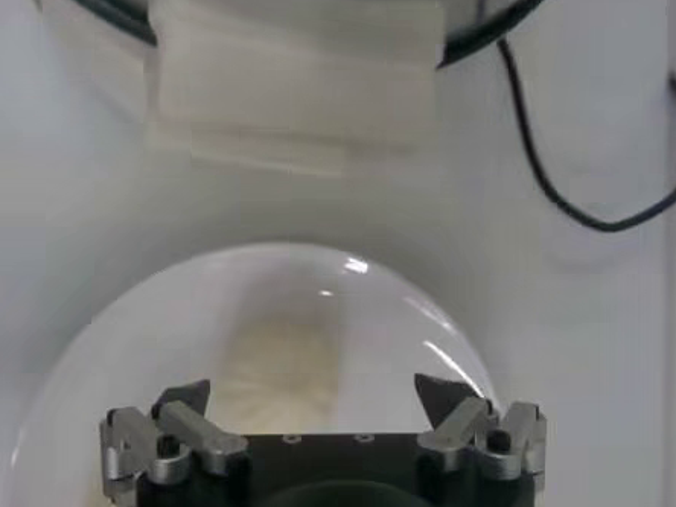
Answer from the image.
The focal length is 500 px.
Guess how far the spot at x=474, y=209 is from the lens. Answer in centimeters. Number only.
37.8
Does the gap between the lens and the spot at x=142, y=291 exceed 10 cm?
Yes.
camera to the spot at x=46, y=385 distance pls
Answer in centimeters. Number only.
26.5
